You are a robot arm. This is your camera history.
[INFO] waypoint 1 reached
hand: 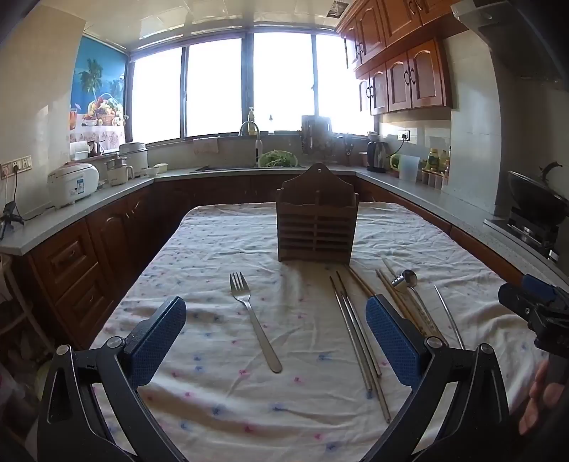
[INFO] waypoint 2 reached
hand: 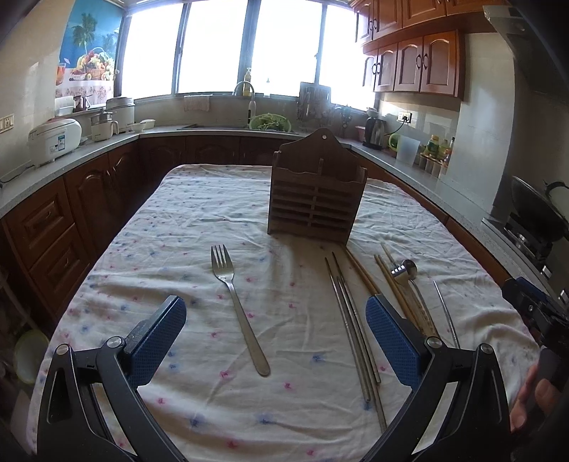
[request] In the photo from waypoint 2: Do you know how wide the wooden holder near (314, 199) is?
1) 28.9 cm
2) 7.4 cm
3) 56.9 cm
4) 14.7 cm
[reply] 4) 14.7 cm
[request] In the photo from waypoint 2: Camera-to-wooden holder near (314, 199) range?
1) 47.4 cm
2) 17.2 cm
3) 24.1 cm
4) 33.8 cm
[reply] 4) 33.8 cm
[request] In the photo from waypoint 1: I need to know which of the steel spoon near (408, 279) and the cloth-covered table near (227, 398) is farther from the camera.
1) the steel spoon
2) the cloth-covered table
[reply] 1) the steel spoon
